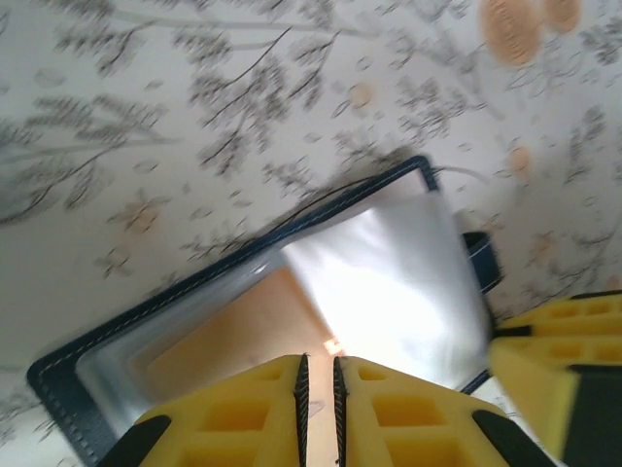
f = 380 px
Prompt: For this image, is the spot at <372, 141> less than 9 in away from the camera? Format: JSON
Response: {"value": true}

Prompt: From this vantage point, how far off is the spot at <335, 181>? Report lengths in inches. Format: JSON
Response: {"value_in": 6.0}

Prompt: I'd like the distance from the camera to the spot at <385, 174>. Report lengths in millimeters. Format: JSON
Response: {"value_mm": 156}

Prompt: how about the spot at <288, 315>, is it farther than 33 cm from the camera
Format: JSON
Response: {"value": false}

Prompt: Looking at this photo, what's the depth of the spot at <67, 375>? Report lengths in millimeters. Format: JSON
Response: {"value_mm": 116}

